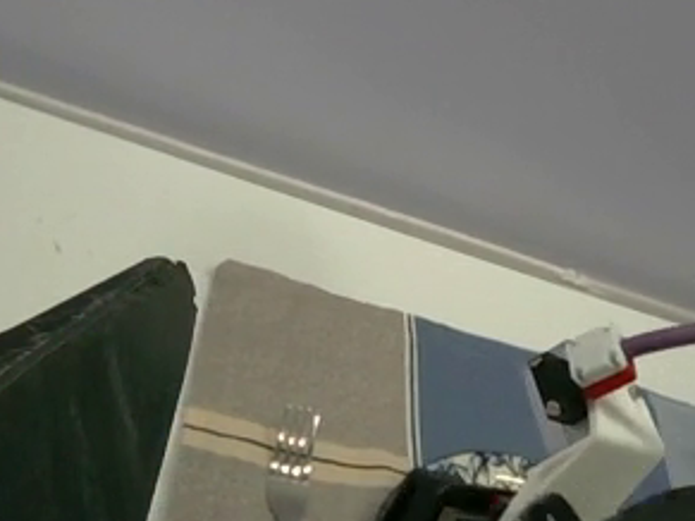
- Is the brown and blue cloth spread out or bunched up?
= The cloth is spread out flat.
- Between the spot at column 29, row 333 and the spot at column 247, row 68, how far is it (inches)? Just the number.
= 25.3
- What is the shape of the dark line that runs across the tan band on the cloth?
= Long, thin and slightly wavy
- What is the true 3D distance from the spot at column 629, row 450 to the spot @ column 302, row 352 (inches)? Just the number.
= 13.6
- Measure the straight-line distance from the fork @ column 290, row 460 to the spot at column 60, row 44. In inches, please. Just the number.
= 14.7
- Hey, which is nearer the camera, the spot at column 247, row 68 or the fork @ column 290, row 460?
= fork @ column 290, row 460
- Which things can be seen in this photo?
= The photo shows a metal fork, a brown and blue cloth, a dark green item at the left, and white and black gripper parts with a purple cable on a white surface.
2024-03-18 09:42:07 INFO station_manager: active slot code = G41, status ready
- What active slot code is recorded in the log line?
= The active slot code recorded in the log line is G41.
